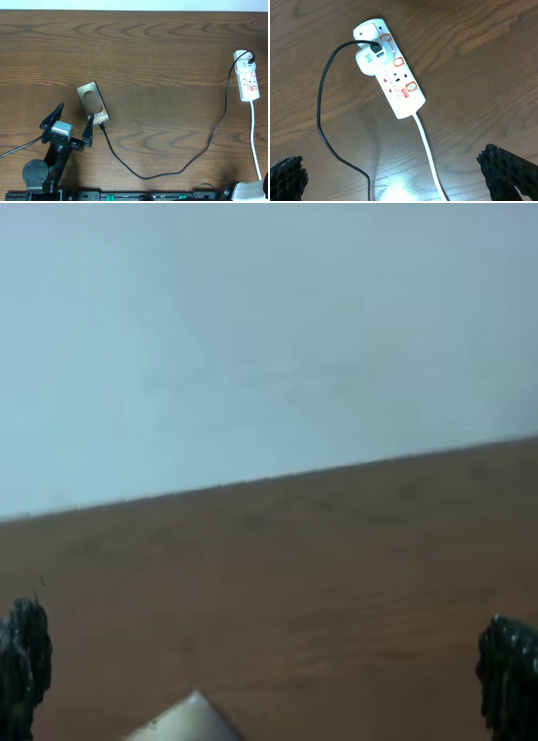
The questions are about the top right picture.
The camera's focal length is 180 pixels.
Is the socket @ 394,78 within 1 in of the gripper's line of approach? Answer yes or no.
no
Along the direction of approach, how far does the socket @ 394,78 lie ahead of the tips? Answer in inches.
10.4 in
